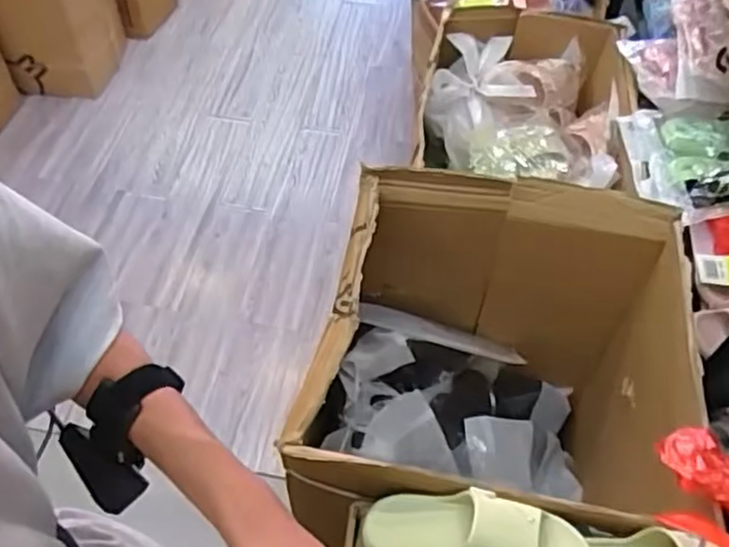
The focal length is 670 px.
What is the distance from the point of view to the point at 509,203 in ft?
3.55

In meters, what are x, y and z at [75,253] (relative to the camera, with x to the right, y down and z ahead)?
(-0.191, -0.013, 0.429)

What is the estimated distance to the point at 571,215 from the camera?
3.525ft

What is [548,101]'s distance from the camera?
1.58 meters

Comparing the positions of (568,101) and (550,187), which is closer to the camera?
(550,187)

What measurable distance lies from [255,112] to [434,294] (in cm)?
150.3

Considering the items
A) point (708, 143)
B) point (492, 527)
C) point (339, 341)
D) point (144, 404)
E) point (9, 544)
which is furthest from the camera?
point (708, 143)

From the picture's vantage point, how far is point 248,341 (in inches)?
73.50

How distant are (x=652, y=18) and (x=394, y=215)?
87.9cm

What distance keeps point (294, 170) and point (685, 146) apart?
4.328 ft

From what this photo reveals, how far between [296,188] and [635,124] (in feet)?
3.86

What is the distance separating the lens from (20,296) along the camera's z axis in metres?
0.37

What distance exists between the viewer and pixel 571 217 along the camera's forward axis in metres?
1.07

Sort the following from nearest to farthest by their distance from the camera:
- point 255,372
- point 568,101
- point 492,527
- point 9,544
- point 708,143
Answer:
point 9,544
point 492,527
point 708,143
point 568,101
point 255,372

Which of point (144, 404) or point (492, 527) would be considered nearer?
point (144, 404)

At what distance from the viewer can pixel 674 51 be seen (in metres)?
1.37

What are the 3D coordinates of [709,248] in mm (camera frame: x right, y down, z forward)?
(562, -42, 1131)

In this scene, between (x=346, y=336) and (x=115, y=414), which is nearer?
(x=115, y=414)

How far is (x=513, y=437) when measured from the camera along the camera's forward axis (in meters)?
1.28

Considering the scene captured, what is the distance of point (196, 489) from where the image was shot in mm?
412

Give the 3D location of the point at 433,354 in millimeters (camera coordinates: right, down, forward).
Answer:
(132, 155, 1298)

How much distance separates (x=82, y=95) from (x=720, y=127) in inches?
86.05

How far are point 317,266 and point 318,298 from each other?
12.7cm
